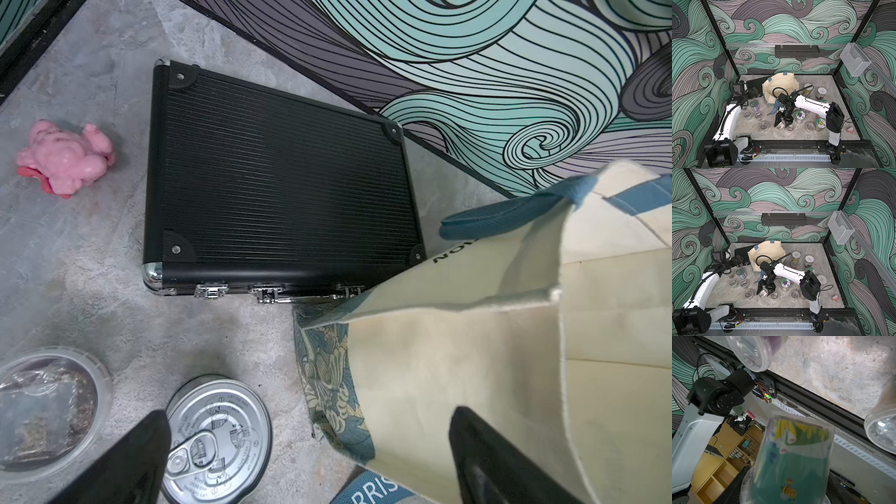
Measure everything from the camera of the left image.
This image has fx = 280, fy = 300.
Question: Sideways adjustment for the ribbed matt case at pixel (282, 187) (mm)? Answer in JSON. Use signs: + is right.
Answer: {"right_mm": -27}

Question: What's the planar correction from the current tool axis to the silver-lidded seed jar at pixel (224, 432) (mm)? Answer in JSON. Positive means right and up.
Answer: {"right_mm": -56, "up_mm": -94}

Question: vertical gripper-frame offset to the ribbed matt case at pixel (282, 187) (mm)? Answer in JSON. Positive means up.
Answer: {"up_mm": 20}

